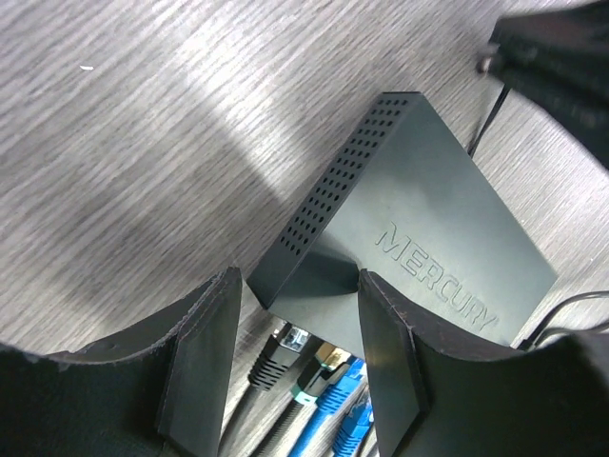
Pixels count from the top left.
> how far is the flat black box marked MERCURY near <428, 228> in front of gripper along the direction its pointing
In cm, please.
about 2.2 cm
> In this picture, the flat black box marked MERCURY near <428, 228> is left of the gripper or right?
right
